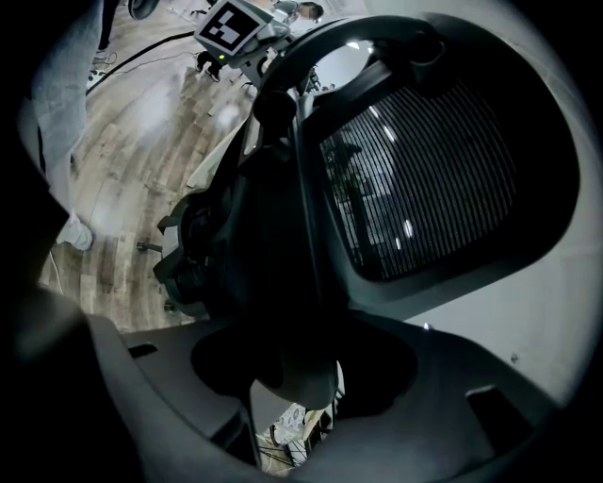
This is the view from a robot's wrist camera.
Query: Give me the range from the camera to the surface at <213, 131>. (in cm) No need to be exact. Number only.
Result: 108
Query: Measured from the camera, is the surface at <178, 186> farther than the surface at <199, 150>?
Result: No.
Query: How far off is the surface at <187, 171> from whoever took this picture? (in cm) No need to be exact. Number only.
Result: 86
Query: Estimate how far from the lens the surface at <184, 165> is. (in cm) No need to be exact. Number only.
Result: 84
